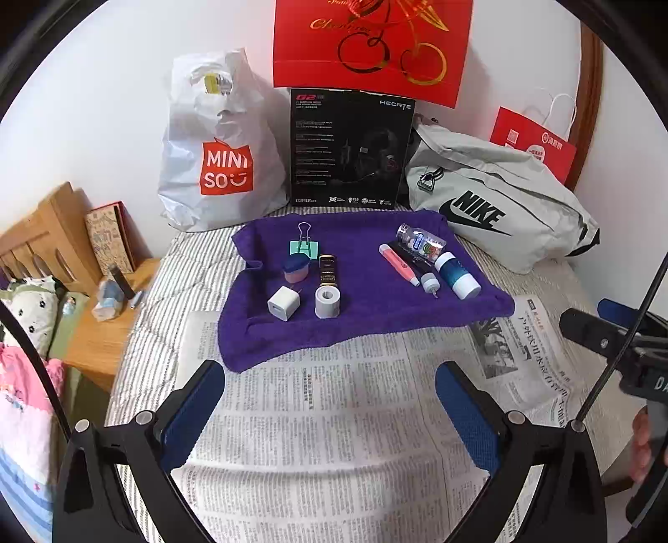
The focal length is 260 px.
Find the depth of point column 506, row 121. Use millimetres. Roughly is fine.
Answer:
Around 368 millimeters.
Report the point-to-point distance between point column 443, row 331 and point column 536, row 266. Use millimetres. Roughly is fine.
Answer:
approx 333 millimeters
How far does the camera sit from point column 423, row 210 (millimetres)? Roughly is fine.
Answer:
Close to 434 millimeters.
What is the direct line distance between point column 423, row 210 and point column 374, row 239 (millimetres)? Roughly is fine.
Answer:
~117 millimeters
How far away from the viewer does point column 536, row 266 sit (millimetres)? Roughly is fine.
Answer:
I'd say 418 millimeters.
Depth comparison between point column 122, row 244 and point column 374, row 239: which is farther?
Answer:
Point column 122, row 244, I'd say.
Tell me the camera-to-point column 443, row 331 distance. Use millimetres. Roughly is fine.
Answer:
307 millimeters from the camera.
